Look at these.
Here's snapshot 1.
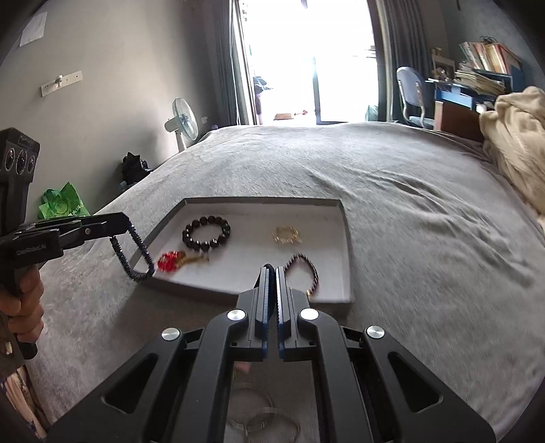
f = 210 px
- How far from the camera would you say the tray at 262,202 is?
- Approximately 35.9 centimeters.
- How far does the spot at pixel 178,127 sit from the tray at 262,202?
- About 165.9 centimeters, straight-line.
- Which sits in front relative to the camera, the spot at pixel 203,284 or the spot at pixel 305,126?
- I'd say the spot at pixel 203,284.
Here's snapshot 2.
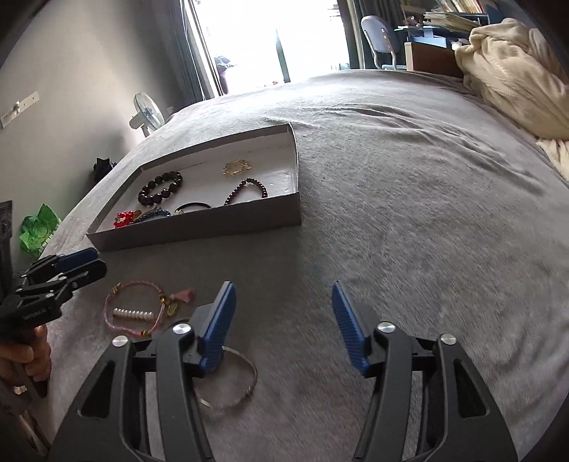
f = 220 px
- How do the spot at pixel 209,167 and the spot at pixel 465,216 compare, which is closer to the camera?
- The spot at pixel 465,216, by the look of it.
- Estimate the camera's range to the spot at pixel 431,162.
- Depth: 22.5 centimeters.
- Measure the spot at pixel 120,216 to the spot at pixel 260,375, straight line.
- It's about 28.0 centimeters.
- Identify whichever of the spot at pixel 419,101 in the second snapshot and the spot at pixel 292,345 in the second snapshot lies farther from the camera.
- The more distant is the spot at pixel 419,101 in the second snapshot.
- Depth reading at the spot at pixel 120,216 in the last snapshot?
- Roughly 25.1 centimeters from the viewpoint.
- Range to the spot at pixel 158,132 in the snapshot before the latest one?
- 157.4 centimeters, roughly.
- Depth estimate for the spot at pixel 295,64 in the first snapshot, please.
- Around 211.9 centimeters.
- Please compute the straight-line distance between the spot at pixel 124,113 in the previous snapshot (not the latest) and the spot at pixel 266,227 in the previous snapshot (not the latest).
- approx 167.3 centimeters
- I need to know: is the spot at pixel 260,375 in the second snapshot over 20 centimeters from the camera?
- no
